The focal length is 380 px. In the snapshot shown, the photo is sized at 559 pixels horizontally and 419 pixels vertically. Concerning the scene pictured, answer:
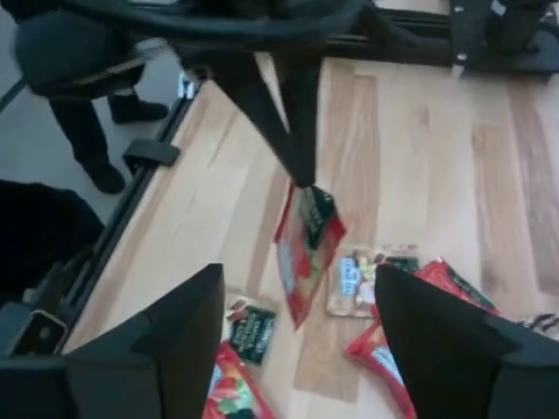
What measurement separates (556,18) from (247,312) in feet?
1.682

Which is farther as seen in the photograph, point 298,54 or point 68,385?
point 298,54

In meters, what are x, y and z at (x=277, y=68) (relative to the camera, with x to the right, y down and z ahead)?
(-0.001, -0.060, 0.162)

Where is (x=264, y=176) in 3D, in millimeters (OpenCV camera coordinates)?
(-15, -34, 387)

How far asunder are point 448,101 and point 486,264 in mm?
208

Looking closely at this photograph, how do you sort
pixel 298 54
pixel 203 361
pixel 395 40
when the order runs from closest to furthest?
pixel 203 361 < pixel 298 54 < pixel 395 40

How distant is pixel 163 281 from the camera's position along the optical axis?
0.324m

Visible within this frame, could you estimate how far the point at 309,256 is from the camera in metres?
0.168

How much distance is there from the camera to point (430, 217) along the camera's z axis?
351 mm

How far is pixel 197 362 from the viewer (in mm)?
78

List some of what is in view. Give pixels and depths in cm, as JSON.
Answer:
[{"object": "red tea sachet", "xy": [301, 258], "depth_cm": 17.6}]

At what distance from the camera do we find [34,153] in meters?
1.564

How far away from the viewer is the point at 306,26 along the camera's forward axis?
0.136 metres

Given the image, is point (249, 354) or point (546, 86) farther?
point (546, 86)

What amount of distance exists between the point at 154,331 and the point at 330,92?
432 mm

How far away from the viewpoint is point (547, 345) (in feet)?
0.207

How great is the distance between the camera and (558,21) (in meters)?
0.503

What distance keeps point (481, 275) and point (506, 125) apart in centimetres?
19.2
